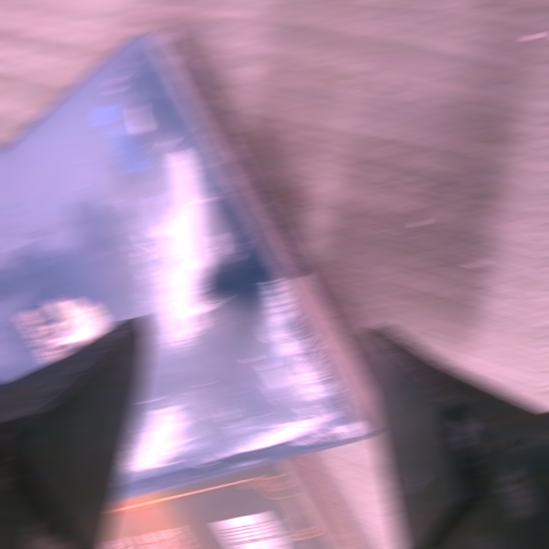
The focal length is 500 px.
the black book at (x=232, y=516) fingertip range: 4.4 in
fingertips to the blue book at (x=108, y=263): 2.5 in
